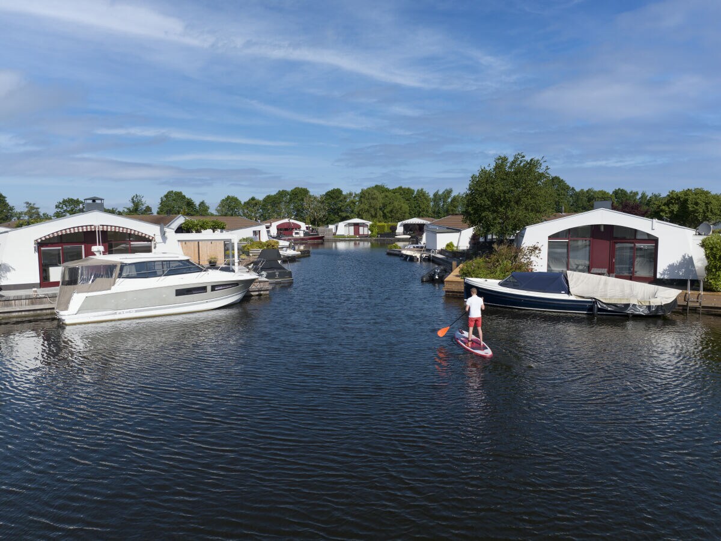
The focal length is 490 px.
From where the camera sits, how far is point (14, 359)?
62.6 feet

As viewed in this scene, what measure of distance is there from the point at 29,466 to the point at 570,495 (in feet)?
37.3

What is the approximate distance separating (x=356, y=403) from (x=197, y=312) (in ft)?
55.0

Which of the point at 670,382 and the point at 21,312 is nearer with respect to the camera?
the point at 670,382

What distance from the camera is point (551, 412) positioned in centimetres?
1341

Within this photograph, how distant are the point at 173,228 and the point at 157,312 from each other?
1868 cm

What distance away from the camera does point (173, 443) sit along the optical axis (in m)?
11.7

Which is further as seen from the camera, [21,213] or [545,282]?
[21,213]

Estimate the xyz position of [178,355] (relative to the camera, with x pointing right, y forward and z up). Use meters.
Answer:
(-7.13, 19.20, -3.32)

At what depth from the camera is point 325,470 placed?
34.1ft

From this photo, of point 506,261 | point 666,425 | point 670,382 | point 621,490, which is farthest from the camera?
point 506,261

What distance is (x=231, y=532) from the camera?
841 cm

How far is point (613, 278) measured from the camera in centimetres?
2595

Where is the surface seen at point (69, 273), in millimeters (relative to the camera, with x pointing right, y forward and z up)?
(-15124, 25516, -140)

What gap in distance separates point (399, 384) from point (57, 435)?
9.47m

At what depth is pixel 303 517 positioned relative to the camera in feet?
29.0

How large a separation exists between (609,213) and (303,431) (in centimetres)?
2791

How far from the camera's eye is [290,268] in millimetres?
55156

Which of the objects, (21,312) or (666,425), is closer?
(666,425)

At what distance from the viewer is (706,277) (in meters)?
28.7

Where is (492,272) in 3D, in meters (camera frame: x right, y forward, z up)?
(9.03, 33.47, -0.10)

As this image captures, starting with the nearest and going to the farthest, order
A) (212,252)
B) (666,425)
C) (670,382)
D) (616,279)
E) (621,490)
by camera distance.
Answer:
1. (621,490)
2. (666,425)
3. (670,382)
4. (616,279)
5. (212,252)

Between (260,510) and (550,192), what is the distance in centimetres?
4125
